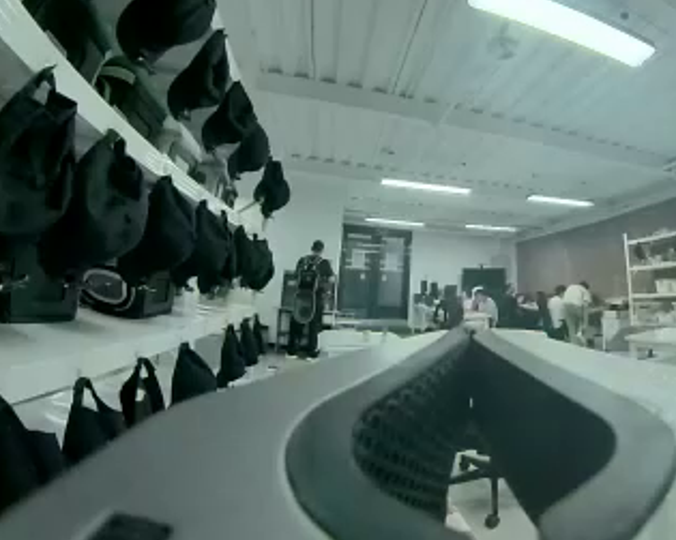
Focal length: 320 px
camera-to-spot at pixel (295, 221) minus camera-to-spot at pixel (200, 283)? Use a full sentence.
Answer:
Along the optical axis, the spot at pixel (295, 221) is offset behind the spot at pixel (200, 283) by 395 cm.
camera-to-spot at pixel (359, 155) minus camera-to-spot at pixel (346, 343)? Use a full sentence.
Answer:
Along the optical axis, the spot at pixel (359, 155) is offset behind the spot at pixel (346, 343) by 165 cm.
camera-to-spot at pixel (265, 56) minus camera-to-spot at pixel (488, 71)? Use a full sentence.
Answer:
Along the optical axis, the spot at pixel (265, 56) is offset behind the spot at pixel (488, 71) by 44 cm.
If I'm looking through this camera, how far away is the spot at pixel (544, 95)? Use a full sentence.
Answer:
Relative to the camera, the spot at pixel (544, 95) sits at a depth of 206 cm.
